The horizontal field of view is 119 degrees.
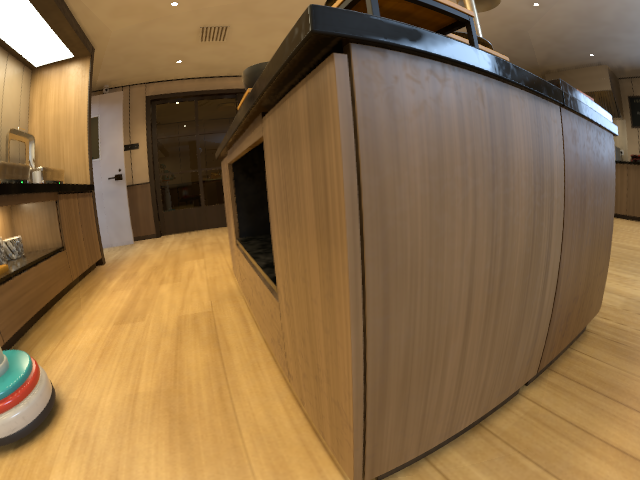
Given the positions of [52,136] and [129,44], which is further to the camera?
[129,44]

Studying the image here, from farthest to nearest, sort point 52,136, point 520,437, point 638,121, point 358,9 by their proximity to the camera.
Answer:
point 638,121, point 52,136, point 520,437, point 358,9

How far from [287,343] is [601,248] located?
1050 millimetres

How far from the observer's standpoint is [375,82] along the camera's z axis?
32.1 cm

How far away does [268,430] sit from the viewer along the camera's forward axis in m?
0.68

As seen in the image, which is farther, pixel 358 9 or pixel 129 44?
pixel 129 44

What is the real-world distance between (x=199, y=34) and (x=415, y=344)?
3419 mm

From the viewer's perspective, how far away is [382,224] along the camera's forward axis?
0.35 meters

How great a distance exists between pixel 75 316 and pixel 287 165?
1691 mm

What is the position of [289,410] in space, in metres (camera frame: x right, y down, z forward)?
(-0.084, 0.467, 0.754)

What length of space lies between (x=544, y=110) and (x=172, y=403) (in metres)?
1.21

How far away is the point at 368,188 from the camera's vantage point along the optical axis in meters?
0.34

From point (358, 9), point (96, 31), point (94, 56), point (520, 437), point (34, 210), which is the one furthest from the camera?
point (94, 56)

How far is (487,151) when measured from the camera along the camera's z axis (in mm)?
411

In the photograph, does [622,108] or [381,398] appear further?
[622,108]

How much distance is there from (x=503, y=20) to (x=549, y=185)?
10.332ft

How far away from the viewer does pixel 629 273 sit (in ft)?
4.14

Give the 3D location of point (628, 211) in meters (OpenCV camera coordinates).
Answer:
(4.420, -0.408, 2.817)

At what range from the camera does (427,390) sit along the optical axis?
44.3cm

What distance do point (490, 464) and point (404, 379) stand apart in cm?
38.2

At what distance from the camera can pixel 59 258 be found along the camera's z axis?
1.58m

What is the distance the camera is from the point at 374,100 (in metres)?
0.32

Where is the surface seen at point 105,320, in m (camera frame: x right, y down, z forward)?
(-1.136, 0.426, 1.319)
